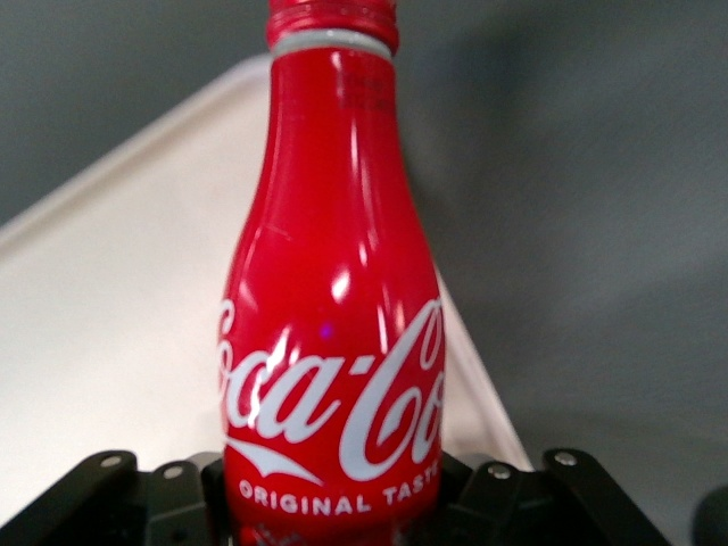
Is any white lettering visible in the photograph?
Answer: Yes, white lettering is visible in the photograph.
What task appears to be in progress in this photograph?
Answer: The gripper appears to be grasping or holding a red bottle.
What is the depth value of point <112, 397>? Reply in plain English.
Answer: Roughly 21.6 cm.
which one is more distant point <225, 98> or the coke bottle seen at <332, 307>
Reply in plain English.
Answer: Point <225, 98>, it's more distant.
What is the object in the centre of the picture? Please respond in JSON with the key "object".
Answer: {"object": "Coca-Cola bottle"}
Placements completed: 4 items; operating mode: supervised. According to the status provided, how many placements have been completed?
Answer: 4 items
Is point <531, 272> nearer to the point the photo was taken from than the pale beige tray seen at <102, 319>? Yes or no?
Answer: Yes
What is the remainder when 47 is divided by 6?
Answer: The remainder is 5.
